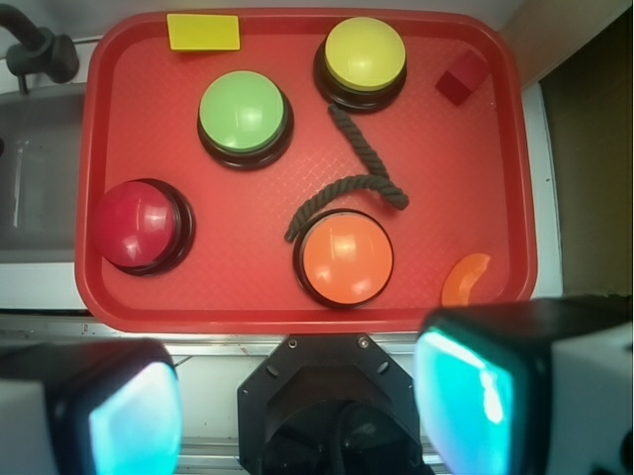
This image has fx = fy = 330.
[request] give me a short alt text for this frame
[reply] Wrist view of colored buttons, rope and blocks on a red tray
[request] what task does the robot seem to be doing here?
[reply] It looks like a tabletop manipulation setup, perhaps for pressing buttons or picking items off the tray, but the exact task isn't clear.
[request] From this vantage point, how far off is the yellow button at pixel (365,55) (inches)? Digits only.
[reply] 10.7
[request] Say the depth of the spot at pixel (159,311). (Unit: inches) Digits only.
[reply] 11.3
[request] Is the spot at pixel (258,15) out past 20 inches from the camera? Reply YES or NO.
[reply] NO.
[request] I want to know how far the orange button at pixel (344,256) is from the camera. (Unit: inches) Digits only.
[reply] 10.1
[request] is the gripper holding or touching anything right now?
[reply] No, the gripper's jaws are open and nothing is held between them.
